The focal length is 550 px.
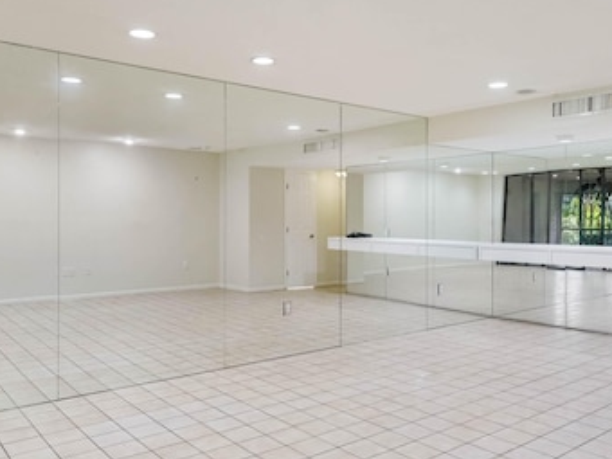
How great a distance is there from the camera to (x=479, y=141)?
6.36 meters

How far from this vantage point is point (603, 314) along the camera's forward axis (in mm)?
6424

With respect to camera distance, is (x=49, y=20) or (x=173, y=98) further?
(x=173, y=98)

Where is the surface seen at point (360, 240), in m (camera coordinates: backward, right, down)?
(-6.50, 0.66, 0.13)

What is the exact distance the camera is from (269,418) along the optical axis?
11.9 feet

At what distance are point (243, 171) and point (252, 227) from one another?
2.72 ft

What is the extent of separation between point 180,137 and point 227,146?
553mm

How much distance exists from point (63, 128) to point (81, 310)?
1.53 metres

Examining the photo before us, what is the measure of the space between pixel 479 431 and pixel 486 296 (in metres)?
4.22

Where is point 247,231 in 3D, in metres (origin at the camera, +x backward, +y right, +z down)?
(-6.84, -0.72, 0.02)

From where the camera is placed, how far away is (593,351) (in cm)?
542

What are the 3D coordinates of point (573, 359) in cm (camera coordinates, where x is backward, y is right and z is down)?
(-513, 254, 123)

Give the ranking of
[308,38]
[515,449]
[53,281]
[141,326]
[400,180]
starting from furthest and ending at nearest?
[400,180], [141,326], [53,281], [308,38], [515,449]

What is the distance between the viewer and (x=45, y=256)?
173 inches

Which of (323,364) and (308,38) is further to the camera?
(323,364)

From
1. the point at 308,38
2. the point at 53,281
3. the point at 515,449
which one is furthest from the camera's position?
the point at 53,281

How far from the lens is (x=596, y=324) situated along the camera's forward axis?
6.41 m

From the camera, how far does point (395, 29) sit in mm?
3563

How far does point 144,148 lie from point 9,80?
1.40 m

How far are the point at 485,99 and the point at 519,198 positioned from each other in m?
1.95

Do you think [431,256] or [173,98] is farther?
[431,256]

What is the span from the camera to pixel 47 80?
14.0ft

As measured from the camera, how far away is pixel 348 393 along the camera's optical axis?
4.14 metres
